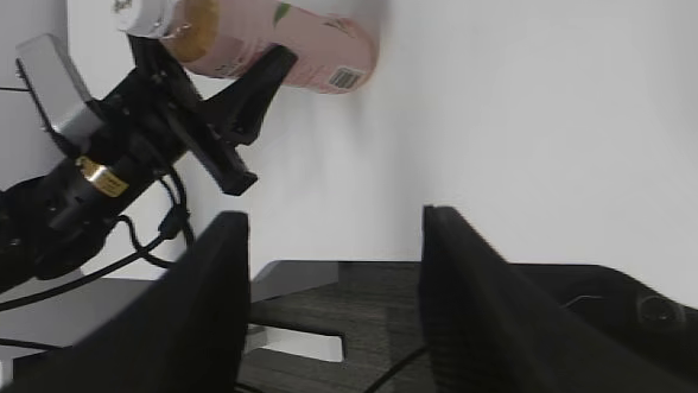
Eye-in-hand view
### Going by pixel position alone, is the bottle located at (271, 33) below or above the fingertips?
above

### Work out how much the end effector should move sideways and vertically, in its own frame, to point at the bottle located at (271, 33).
left: 0.037 metres and down: 0.028 metres

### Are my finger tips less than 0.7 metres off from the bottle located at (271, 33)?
yes

